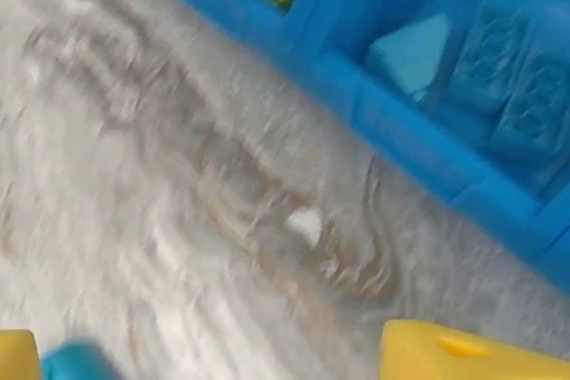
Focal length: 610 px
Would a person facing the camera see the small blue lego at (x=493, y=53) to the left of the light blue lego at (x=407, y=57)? yes
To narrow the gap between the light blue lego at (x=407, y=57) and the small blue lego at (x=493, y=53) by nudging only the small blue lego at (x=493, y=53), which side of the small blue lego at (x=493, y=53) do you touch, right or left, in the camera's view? right
